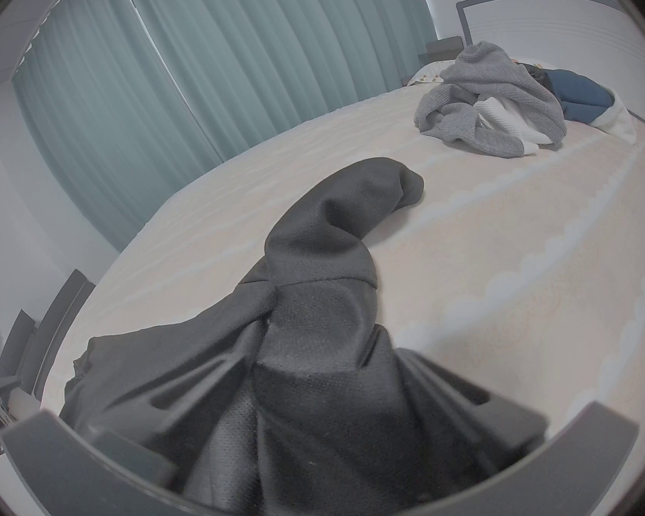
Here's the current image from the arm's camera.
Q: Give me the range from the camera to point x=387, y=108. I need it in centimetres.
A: 46.3 centimetres
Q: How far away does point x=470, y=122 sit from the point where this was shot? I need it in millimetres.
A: 177 millimetres
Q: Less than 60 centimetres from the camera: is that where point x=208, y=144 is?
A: no
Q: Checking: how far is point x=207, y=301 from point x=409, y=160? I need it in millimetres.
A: 257 millimetres
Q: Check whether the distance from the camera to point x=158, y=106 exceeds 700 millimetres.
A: yes
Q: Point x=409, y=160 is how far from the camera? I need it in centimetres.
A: 20.3 centimetres
